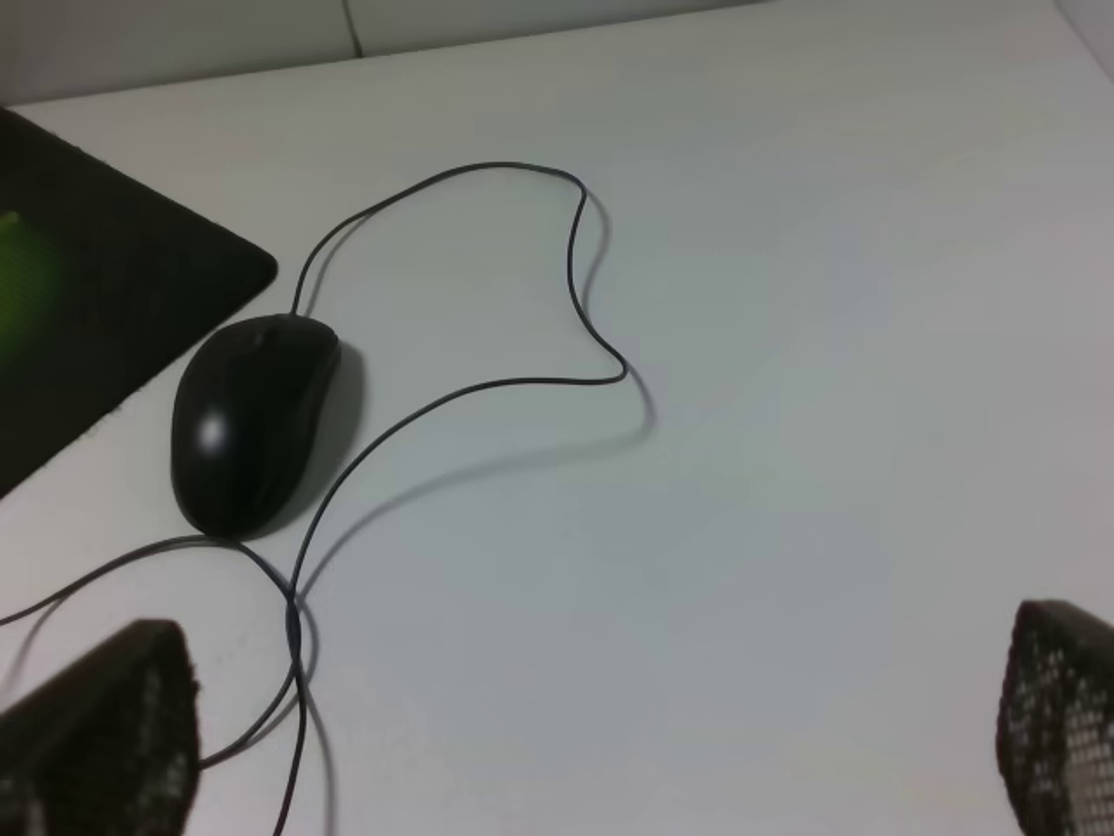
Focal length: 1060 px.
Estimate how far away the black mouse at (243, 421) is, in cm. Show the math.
Actual size ≈ 5.8 cm
Opposite edges: (176, 401), (312, 443)
Size in the image = sqrt((312 - 176)^2 + (443 - 401)^2) = 142 px
Distance = focal length * actual size / size in the image = 1060 * 5.8 / 142 = 43.3 cm
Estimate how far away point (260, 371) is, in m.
0.456
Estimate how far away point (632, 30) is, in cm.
67.4
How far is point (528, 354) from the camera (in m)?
0.501
